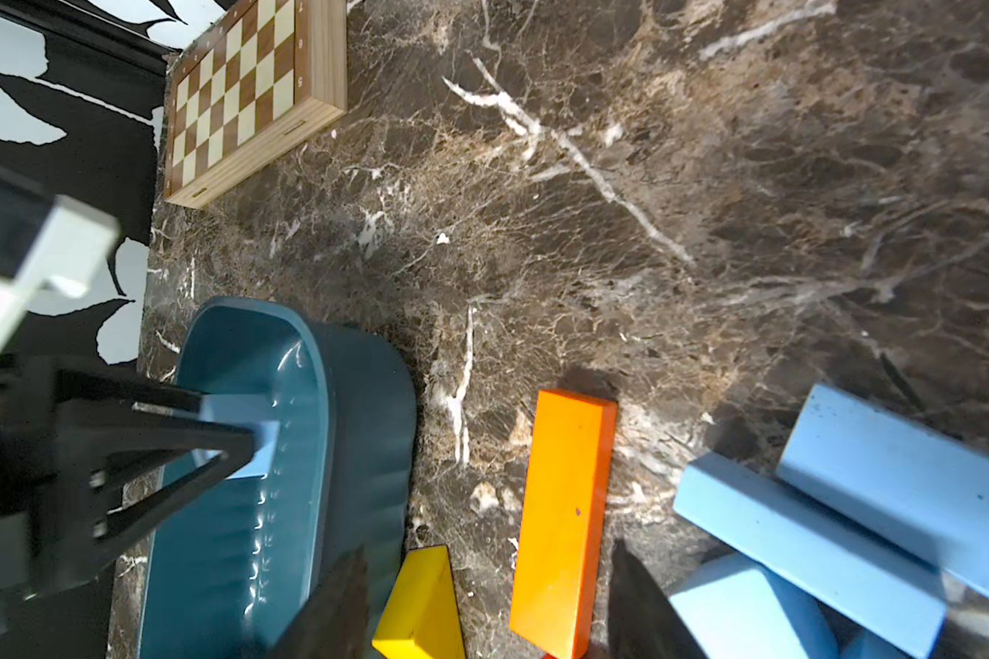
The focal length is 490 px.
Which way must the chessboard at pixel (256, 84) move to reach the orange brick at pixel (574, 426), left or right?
Right.
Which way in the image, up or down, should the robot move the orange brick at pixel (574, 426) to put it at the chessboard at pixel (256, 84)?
Up.
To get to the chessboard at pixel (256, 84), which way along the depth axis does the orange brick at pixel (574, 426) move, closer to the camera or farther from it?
Farther.
